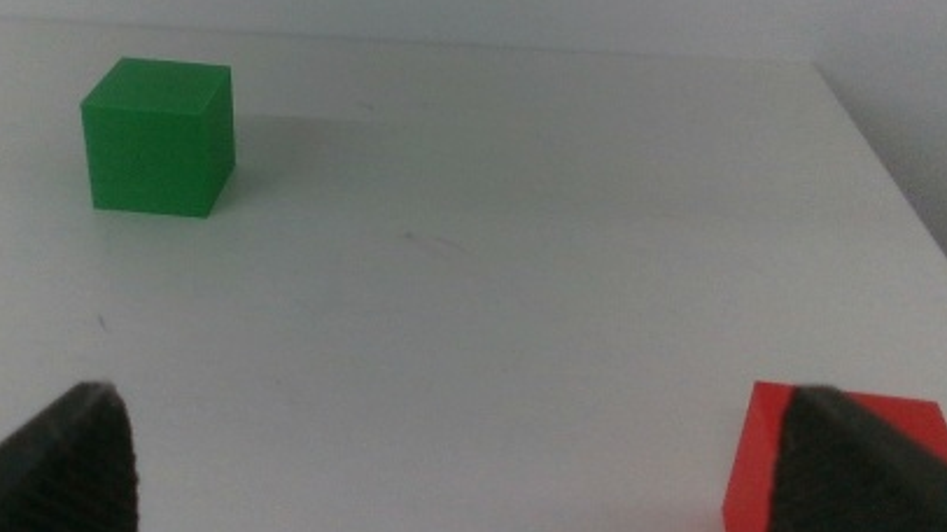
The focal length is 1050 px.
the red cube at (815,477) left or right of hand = Right.
